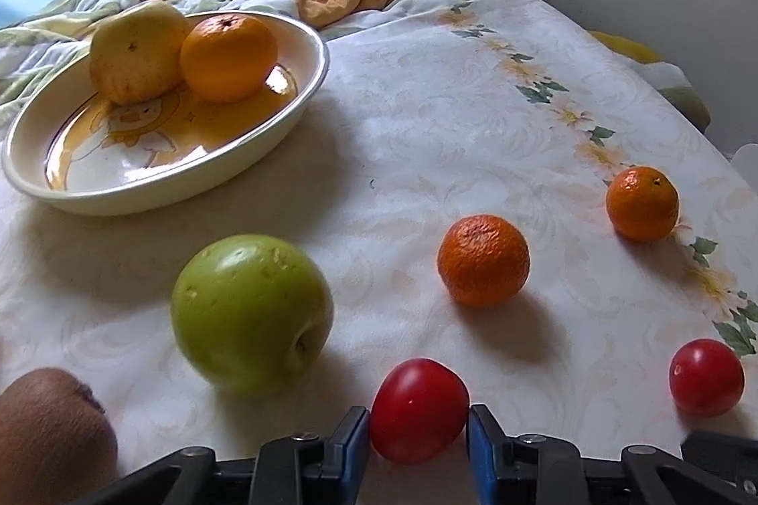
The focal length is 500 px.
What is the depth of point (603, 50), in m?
0.325
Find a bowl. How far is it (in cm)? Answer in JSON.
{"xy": [75, 151], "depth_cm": 23.0}
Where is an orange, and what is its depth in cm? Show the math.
Location: (484, 259)
Endpoints: (437, 260), (529, 260)
Size in pixels = 529 - 437 = 92 px
True size ~ 3.4 cm
Distance from the camera = focal length * true size / size in pixels = 500 * 3.4 / 92 = 18.5 cm
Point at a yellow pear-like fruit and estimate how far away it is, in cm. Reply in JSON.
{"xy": [134, 57], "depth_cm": 22.4}
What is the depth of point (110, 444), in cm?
13.1
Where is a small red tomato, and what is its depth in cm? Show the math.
Location: (420, 405)
Endpoints: (391, 460), (444, 366)
Size in pixels = sqrt((444 - 391)**2 + (460 - 366)**2) = 108 px
True size ~ 3.2 cm
Distance from the camera = focal length * true size / size in pixels = 500 * 3.2 / 108 = 14.8 cm
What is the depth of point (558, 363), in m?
0.184
